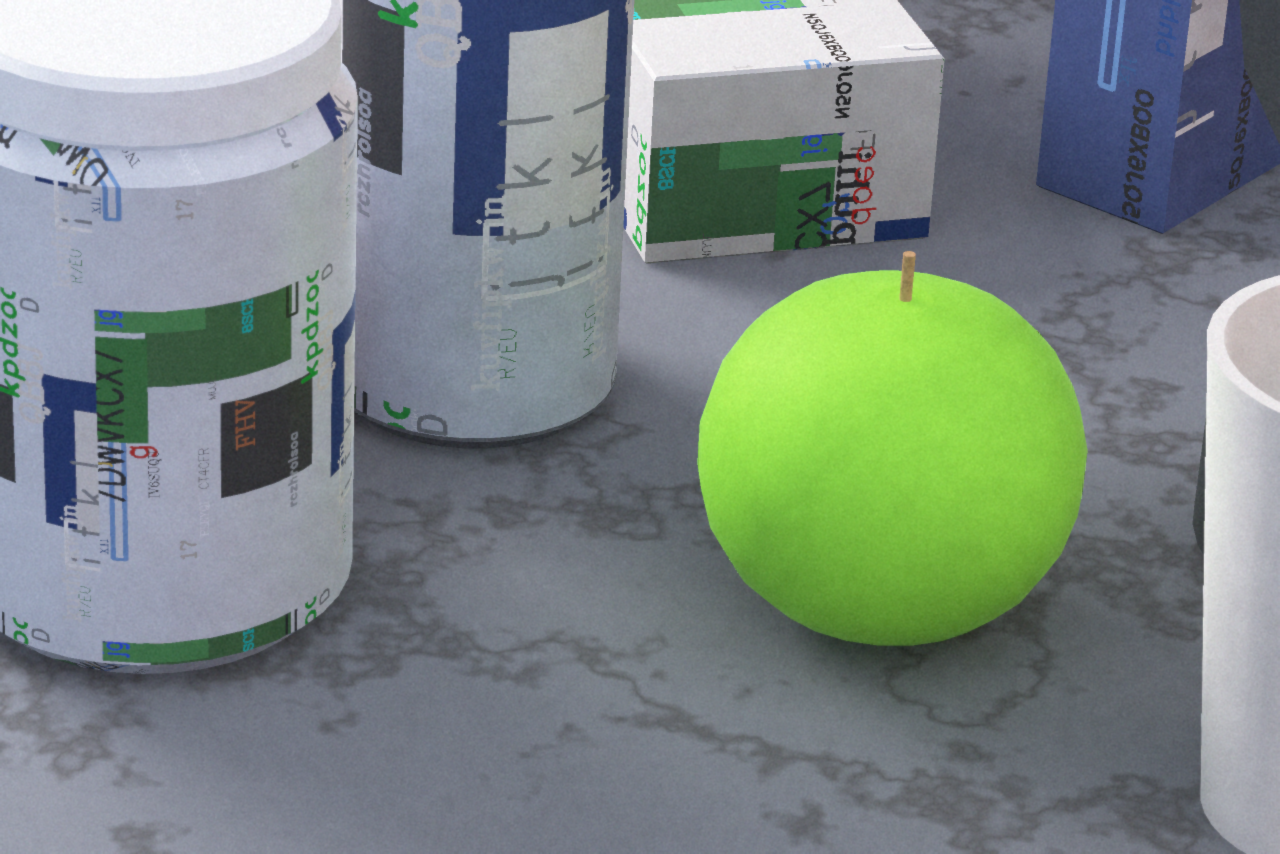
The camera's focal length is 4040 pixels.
Pick the farther one: pixel (113,836) or the box at pixel (778,126).
The box at pixel (778,126).
Give the depth of pixel (768,642) relative to the camera.
83.3 cm.
Camera distance of pixel (1017,287)?
97.5 cm.
Depth estimate for pixel (346,236), please.
79.2 cm.
Depth of pixel (1098,466) from the viewer?
90.2 cm.
Pixel (773,663) is less than 60 cm from camera, true? True or false?
False.
